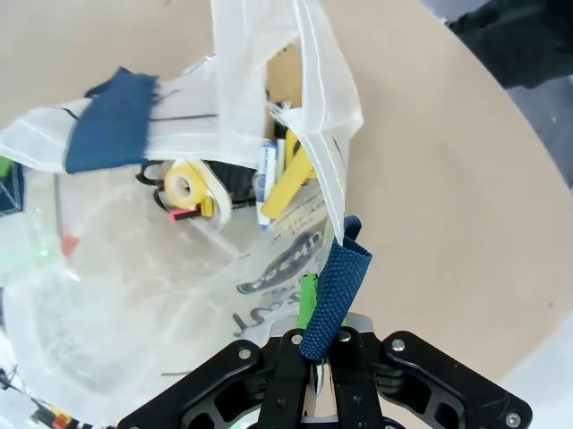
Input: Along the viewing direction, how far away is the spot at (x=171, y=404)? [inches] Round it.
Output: Roughly 3 in
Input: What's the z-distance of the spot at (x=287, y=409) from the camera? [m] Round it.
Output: Roughly 0.07 m
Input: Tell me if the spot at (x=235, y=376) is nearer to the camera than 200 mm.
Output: Yes
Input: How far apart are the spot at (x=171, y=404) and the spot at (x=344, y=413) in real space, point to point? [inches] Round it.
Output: Roughly 2 in
